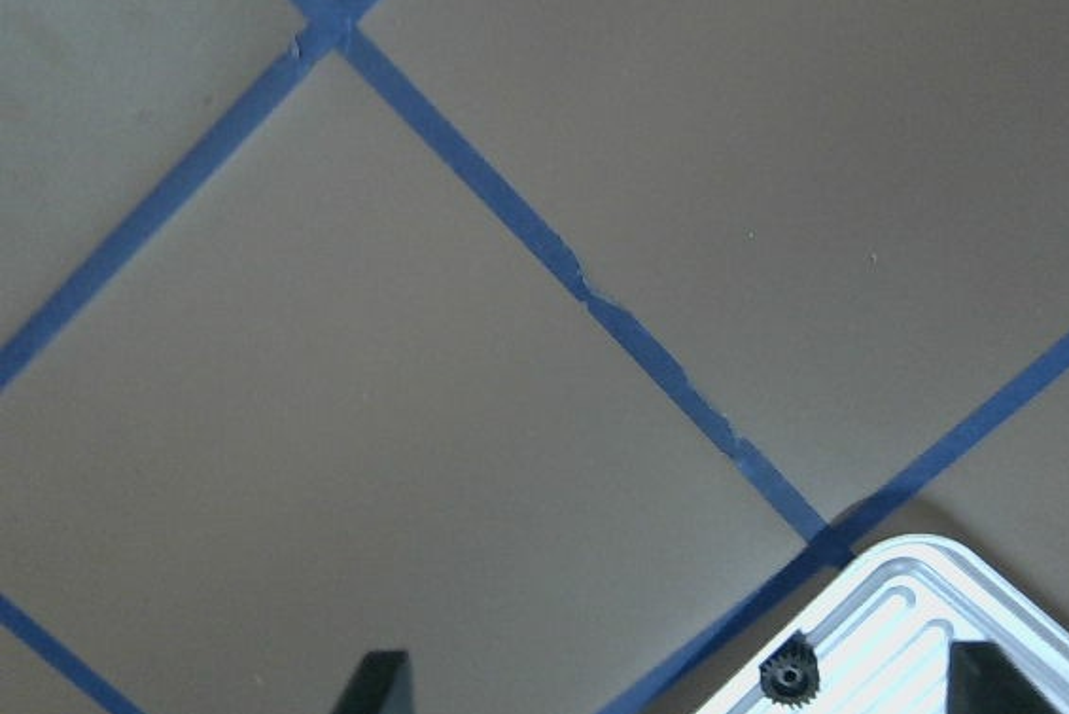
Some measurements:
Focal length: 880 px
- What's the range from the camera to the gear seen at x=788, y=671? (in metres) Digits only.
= 0.318
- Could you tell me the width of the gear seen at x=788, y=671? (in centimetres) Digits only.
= 2.3
